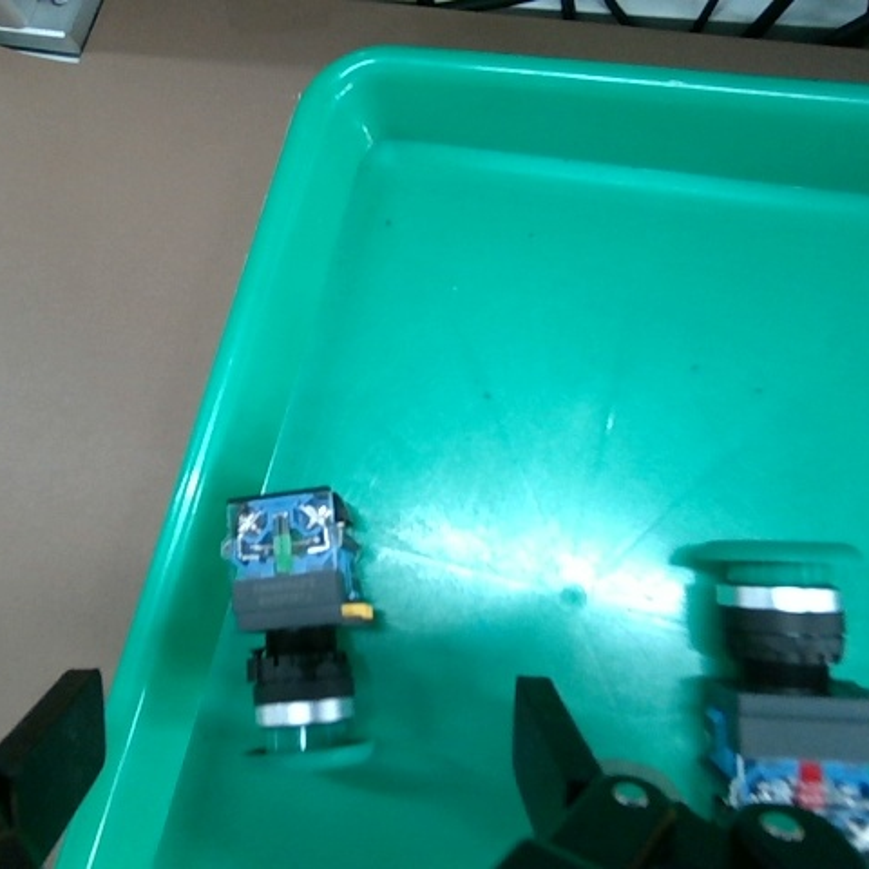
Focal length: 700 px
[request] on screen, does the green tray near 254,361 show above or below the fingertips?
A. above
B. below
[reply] A
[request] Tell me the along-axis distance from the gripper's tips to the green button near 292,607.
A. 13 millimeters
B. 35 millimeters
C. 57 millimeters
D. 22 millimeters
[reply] B
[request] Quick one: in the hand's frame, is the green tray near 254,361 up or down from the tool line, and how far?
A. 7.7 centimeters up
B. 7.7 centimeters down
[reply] A
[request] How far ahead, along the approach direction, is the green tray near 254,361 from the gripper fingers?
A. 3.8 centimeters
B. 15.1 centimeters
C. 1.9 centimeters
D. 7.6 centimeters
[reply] D
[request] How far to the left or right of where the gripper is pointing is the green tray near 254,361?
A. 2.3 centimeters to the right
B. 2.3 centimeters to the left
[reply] B
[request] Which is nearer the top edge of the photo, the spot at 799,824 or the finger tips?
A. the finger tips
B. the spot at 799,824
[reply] A
